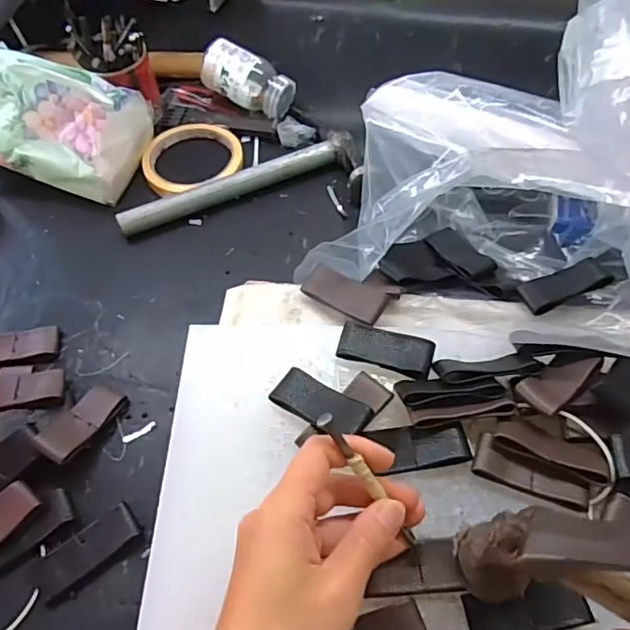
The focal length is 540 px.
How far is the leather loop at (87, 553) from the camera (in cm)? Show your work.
Endpoints: (37, 586), (133, 516)
Actual size ≈ 7.3 cm
Size in the image = √((133 − 37)² + (586 − 516)²) = 119 px
Depth = focal length × actual size ÷ size in the image = 540 × 7.3 ÷ 119 = 33.1 cm
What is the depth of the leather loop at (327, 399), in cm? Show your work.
Endpoints: (278, 383), (364, 428)
Actual size ≈ 5.8 cm
Size in the image = √((364 − 278)² + (428 − 383)²) = 97 px
Depth = focal length × actual size ÷ size in the image = 540 × 5.8 ÷ 97 = 32.3 cm
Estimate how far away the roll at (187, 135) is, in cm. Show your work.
Endpoints: (143, 174), (238, 139)
Actual size ≈ 9.6 cm
Size in the image = √((238 − 143)² + (174 − 139)²) = 101 px
Depth = focal length × actual size ÷ size in the image = 540 × 9.6 ÷ 101 = 51.3 cm
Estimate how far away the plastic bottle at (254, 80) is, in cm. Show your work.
Endpoints: (203, 54), (291, 105)
Actual size ≈ 10.0 cm
Size in the image = √((291 − 203)² + (105 − 54)²) = 102 px
Depth = focal length × actual size ÷ size in the image = 540 × 10.0 ÷ 102 = 52.9 cm
